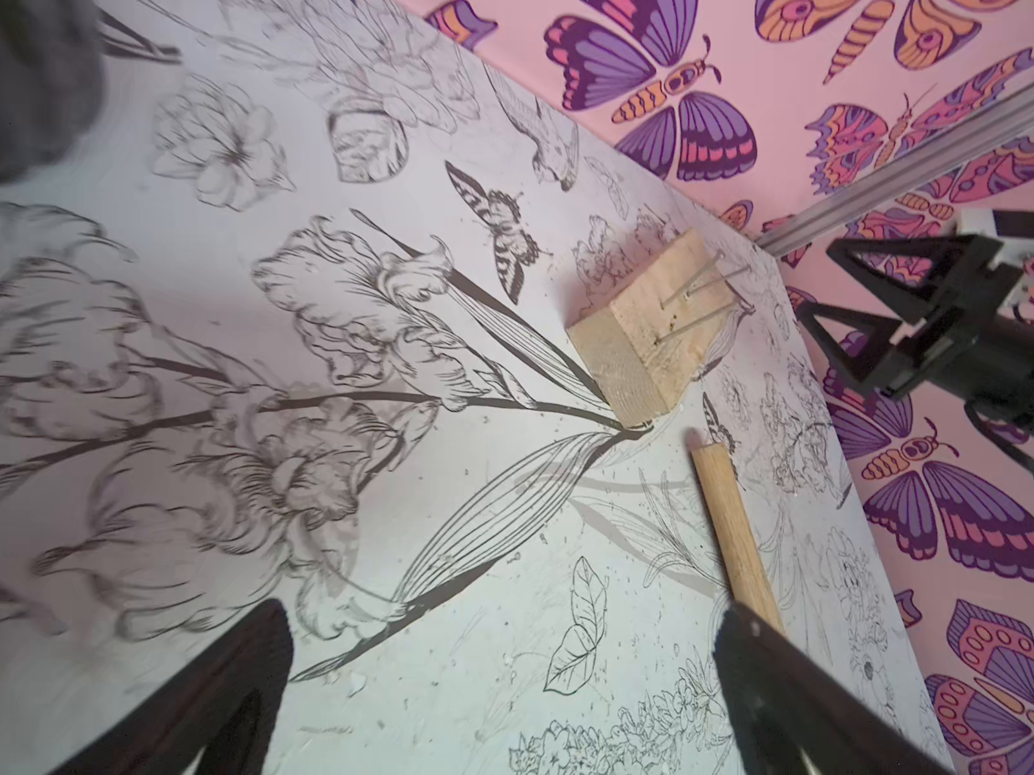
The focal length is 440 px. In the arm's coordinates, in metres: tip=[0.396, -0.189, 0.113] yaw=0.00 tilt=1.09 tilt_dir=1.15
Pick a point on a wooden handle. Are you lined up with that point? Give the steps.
Wooden handle: at (718, 480)
Spot straight below the gripper: (344, 622)
Gap right in the picture ≈ 0.270 m
Gap up in the picture ≈ 0.089 m
Picture right, in the arm's axes = (cos(yaw), sin(yaw)) = (cos(0.00), sin(0.00)) = (1.000, 0.000)
Picture up, in the arm's axes = (-sin(yaw), cos(yaw)) = (0.000, 1.000)
Move = gap right × picture right + gap up × picture up = 0.270 × (1.000, 0.000) + 0.089 × (0.000, 1.000) = (0.270, 0.089) m
Goal = tip + move = (0.396, -0.189) + (0.270, 0.089) = (0.666, -0.100) m
Length of the move = √(0.270² + 0.089²) = 0.284 m
Lined up (within 0.02 m)? 0.284 ≥ 0.02, so no
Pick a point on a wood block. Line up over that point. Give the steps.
Wood block: at (645, 369)
Spot straight below the gripper: (344, 622)
Gap right in the picture ≈ 0.164 m
Gap up in the picture ≈ 0.138 m
Picture right, in the arm's axes = (cos(yaw), sin(yaw)) = (cos(0.00), sin(0.00)) = (1.000, 0.000)
Picture up, in the arm's axes = (-sin(yaw), cos(yaw)) = (0.000, 1.000)
Move = gap right × picture right + gap up × picture up = 0.164 × (1.000, 0.000) + 0.138 × (0.000, 1.000) = (0.164, 0.138) m
Goal = tip + move = (0.396, -0.189) + (0.164, 0.138) = (0.560, -0.051) m
Length of the move = √(0.164² + 0.138²) = 0.214 m
Lined up already (within 0.02 m)? 0.214 ≥ 0.02, so no
